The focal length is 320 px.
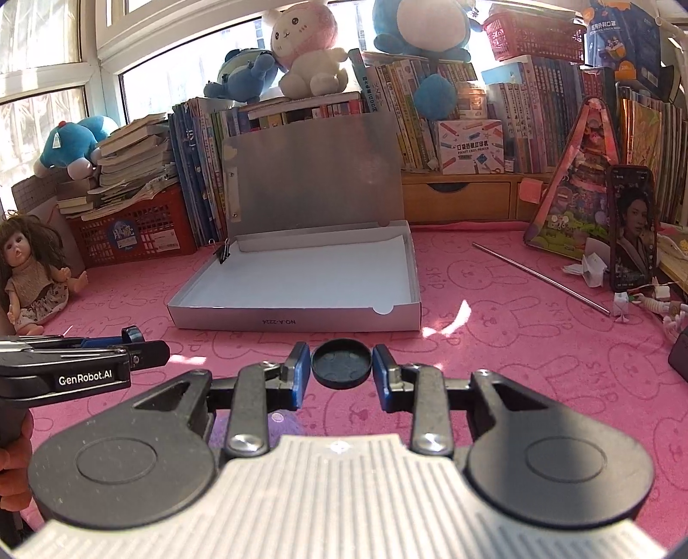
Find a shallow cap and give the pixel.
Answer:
[342, 363]

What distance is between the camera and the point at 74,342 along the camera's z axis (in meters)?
0.19

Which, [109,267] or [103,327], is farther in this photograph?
[109,267]

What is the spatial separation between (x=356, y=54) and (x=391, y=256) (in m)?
0.37

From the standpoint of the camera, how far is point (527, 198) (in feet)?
1.45

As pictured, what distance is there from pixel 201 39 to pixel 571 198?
0.89 m

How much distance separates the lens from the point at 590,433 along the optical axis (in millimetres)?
47

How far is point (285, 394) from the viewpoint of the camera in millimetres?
91

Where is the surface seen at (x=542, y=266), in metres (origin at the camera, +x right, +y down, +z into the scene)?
(0.288, -0.010, 0.391)

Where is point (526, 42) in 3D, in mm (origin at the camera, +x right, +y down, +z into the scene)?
(350, -433, 406)

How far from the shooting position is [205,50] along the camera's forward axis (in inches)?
24.65

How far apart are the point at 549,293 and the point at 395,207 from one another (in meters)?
0.28

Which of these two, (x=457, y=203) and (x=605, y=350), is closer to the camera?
(x=605, y=350)

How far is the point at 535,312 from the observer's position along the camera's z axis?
31.2 centimetres

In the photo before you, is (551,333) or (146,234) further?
(146,234)

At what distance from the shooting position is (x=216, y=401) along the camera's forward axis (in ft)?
0.28

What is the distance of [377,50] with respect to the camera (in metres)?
0.49

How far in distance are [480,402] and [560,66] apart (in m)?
0.67
